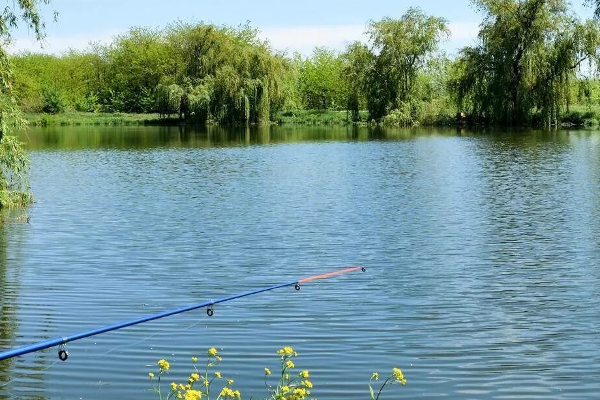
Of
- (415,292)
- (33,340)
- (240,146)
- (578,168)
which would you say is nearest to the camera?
(33,340)

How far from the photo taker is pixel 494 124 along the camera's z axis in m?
53.5

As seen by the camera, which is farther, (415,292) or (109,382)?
(415,292)

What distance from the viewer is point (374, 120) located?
6623 centimetres

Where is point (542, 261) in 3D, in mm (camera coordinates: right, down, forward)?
(3259, 835, 13253)

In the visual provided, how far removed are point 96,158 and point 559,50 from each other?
25.4 metres

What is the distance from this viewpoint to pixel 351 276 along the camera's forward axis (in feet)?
40.9

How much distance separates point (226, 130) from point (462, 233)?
44.4 metres

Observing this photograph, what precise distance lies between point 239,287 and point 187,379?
4.36 meters

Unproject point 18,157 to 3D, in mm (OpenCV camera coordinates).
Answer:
(-4875, -752, 17652)

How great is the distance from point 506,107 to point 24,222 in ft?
127

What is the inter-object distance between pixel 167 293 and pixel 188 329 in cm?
207

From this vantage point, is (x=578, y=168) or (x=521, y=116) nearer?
(x=578, y=168)

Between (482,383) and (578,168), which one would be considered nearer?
(482,383)

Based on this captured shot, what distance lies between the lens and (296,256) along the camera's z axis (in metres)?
14.3

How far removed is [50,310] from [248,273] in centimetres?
301

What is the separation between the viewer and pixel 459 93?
180ft

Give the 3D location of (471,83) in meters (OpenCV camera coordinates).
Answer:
(9.43, -6.36, 53.77)

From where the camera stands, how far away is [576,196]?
68.7 ft

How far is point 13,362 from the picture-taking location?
8.47m

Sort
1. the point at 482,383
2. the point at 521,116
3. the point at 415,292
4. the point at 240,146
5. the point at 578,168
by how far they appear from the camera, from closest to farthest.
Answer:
the point at 482,383
the point at 415,292
the point at 578,168
the point at 240,146
the point at 521,116

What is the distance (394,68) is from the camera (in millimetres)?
63628

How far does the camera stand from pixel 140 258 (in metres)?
14.0
